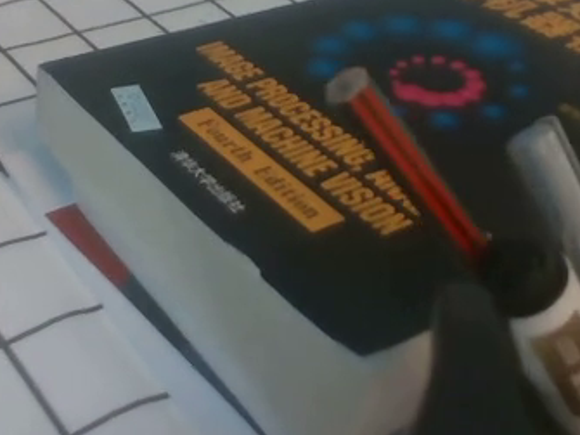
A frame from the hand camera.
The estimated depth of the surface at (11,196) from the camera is 41 cm.
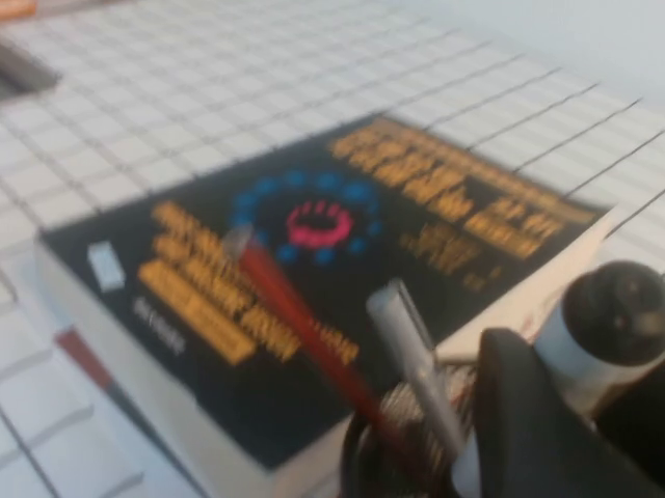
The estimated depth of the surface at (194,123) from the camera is 56 cm.
